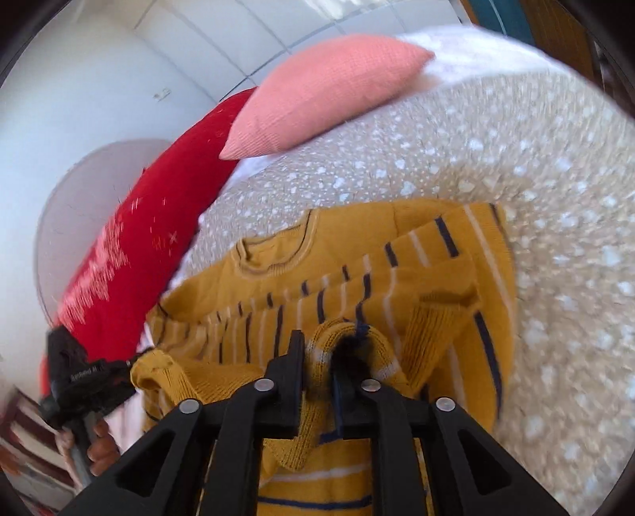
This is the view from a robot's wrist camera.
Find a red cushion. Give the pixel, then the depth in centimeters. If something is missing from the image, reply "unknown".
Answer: (158, 222), 47.3 cm
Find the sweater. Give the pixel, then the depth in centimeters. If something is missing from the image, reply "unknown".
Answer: (357, 254), 20.0 cm
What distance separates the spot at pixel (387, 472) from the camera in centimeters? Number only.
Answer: 4.2
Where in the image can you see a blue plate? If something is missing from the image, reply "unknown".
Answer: unknown
